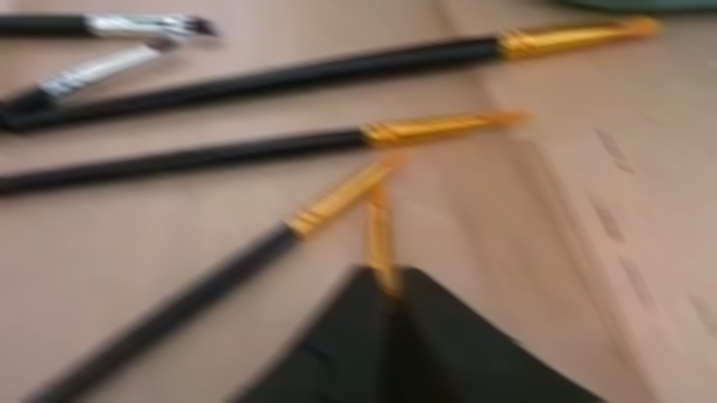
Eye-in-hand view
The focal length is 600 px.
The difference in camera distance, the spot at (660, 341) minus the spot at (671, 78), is -1.3 inches.
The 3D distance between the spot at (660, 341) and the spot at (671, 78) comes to 2.3 inches.
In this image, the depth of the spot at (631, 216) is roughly 3.9 inches.
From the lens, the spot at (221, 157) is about 4.1 inches away.
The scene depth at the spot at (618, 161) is 4.2 inches.
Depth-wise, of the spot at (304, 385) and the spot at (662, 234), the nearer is the spot at (304, 385).
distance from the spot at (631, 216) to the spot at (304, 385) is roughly 2.5 inches
